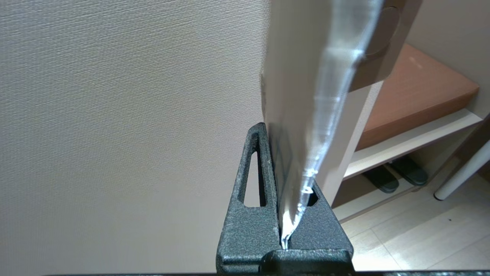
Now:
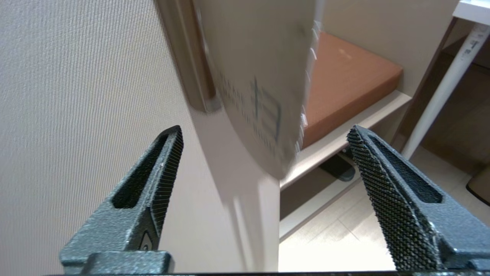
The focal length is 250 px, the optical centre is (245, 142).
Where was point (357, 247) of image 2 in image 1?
[387, 260]
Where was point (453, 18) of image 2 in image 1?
out of view
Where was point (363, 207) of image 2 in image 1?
[400, 222]
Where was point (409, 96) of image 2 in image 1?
[479, 118]
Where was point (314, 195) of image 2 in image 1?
[352, 200]
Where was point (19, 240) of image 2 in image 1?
[156, 173]
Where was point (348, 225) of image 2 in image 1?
[381, 236]
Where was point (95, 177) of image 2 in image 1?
[222, 134]
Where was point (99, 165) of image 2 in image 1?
[229, 124]
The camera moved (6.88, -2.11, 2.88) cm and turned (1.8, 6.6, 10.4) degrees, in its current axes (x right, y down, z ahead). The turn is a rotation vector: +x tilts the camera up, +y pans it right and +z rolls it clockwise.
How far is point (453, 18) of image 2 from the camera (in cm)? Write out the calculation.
Same point in image 1: out of view, so can't triangulate
Depth by eye ≈ 63.3 cm
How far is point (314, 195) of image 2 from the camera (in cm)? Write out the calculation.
Same point in image 1: (352, 200)
Lens distortion: small
Corrected for the turn = (352, 200) rotated by (-1.8, -6.6, -10.4) degrees = (329, 189)
Disparity in x = 329 - 314 = 15 px
Pixels from centre = 329 - 245 = 84 px
Depth = (focal length × move right - pixels from centre × move ahead) / disparity = (250 × 6.88 - 84 × 2.88) / 15 = (1720 - 241.92) / 15 = 1478.08 / 15 = 98.5 cm
